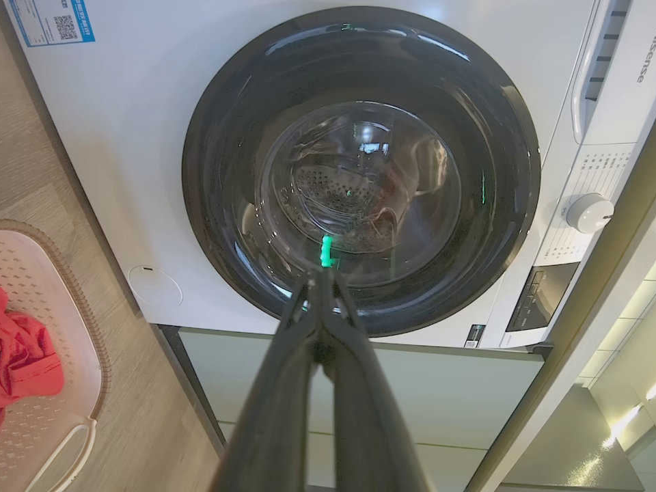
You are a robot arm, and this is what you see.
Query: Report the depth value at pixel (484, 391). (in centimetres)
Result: It's about 72.4 centimetres away.
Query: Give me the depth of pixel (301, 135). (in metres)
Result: Looks like 0.454 metres.
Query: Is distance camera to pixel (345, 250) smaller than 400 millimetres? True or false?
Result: False
